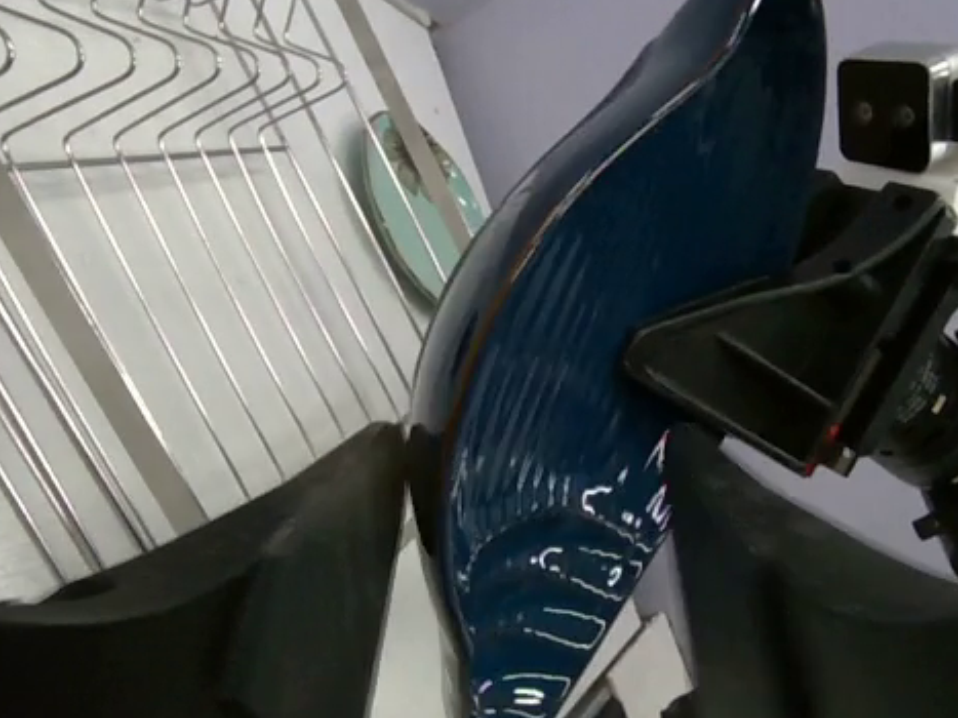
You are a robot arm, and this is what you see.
Once the photo is flipped top to bottom, which side of the frame holds the blue plate at [667, 204], right or left?
Right.

If this photo were cut into a left photo and a right photo, which one, left or right, would the blue plate at [667, 204] mostly be missing from?
Left.

